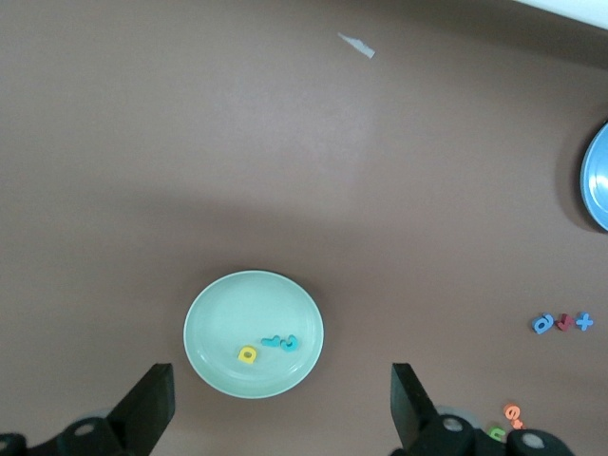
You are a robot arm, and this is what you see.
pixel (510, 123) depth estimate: 52.4 centimeters
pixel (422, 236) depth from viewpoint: 54.6 centimeters
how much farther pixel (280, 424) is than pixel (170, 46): 11.7 centimeters
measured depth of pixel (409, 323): 57.1 centimeters
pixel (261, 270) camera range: 53.5 centimeters
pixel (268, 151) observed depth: 50.5 centimeters
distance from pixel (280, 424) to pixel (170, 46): 57.5 centimeters
